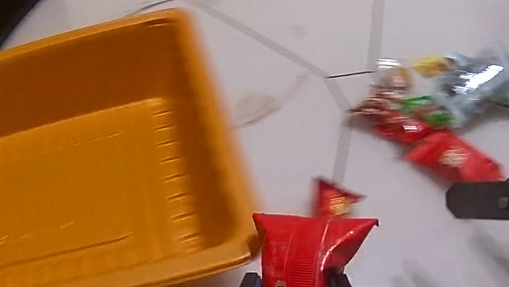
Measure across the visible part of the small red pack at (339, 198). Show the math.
Real size ≈ 3.1 cm
Edges: (313, 196), (359, 201)
Apparent size = sqrt((359 - 313)^2 + (201 - 196)^2) = 46 px
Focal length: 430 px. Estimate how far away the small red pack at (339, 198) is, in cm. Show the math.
Distance = focal length * real size / apparent size = 430 * 3.1 / 46 = 29.0 cm
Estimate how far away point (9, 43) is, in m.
0.375
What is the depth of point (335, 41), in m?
0.402
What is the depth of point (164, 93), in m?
0.325
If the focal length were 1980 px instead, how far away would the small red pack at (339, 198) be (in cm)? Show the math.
Distance = focal length * real size / apparent size = 1980 * 3.1 / 46 = 133.4 cm
